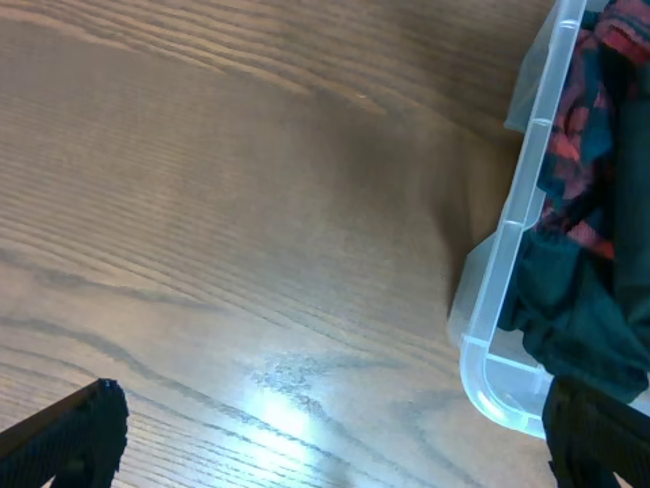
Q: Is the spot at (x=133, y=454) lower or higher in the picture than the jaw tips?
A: lower
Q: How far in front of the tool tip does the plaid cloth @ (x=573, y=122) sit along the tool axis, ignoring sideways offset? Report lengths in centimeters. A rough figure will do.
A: 16
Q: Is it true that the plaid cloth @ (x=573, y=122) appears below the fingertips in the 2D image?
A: no
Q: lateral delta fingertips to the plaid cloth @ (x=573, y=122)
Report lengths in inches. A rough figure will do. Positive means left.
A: -5
